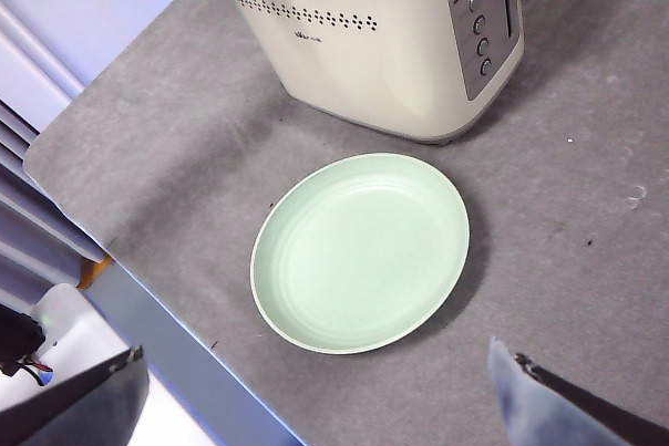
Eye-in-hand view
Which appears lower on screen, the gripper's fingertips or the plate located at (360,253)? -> In the image, the gripper's fingertips appear lower than the plate located at (360,253).
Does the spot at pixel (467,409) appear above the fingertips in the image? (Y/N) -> N.
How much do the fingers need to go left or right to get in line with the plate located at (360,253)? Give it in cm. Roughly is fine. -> The lateral move that lines the hand up with the plate is 3 centimeters right.
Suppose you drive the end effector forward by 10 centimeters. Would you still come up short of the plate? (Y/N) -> Y
